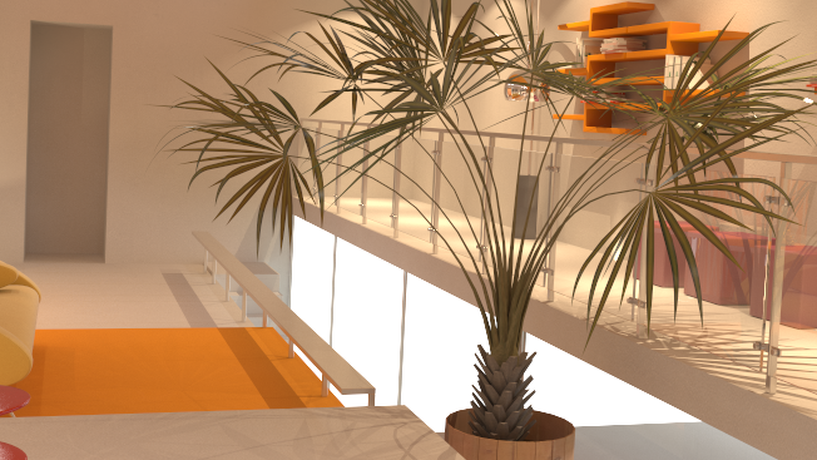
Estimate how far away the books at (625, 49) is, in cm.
800.9
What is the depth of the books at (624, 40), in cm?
802.3
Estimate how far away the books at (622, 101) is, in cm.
799.4
